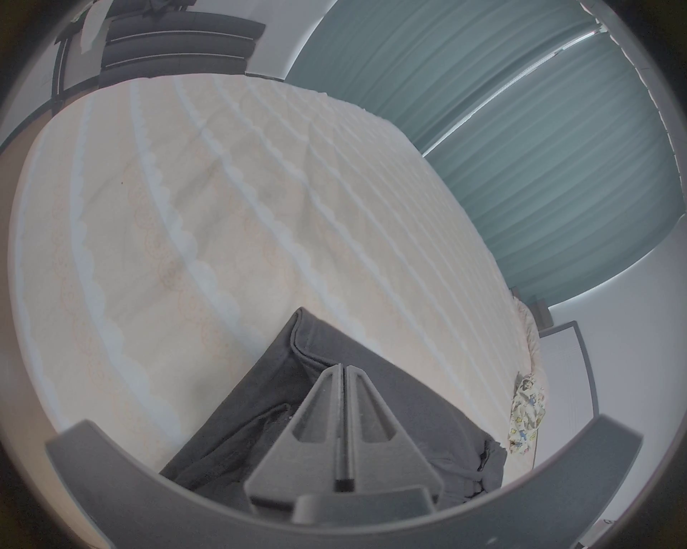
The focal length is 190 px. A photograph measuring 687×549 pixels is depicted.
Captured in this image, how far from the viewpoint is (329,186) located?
0.25 metres

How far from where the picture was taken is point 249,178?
0.560ft

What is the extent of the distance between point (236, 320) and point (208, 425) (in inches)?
2.80

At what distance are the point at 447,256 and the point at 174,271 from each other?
500mm

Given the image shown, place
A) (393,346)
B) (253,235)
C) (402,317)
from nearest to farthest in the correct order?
(253,235) → (393,346) → (402,317)

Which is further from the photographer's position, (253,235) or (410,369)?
(410,369)

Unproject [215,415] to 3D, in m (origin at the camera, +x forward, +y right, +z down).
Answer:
(0.079, -0.075, 0.083)

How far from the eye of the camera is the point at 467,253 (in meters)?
0.57

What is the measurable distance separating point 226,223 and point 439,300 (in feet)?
1.09

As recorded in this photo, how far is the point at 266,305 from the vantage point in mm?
136

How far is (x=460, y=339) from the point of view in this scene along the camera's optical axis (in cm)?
30.6

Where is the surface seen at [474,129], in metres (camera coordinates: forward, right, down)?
(0.912, 0.916, -1.014)

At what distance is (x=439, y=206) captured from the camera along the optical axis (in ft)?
1.99

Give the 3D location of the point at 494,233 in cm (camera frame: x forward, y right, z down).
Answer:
(121.8, 121.4, -33.1)

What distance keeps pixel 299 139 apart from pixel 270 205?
0.17 meters

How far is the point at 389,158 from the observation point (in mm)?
492

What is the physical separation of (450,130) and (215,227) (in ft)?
5.20

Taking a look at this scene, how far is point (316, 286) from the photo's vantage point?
0.559ft

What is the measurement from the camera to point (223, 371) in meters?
0.10

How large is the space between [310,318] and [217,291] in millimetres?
74

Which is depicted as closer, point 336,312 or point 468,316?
point 336,312

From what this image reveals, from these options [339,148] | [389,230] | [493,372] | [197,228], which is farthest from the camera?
[493,372]

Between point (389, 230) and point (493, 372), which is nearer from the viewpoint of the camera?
point (389, 230)
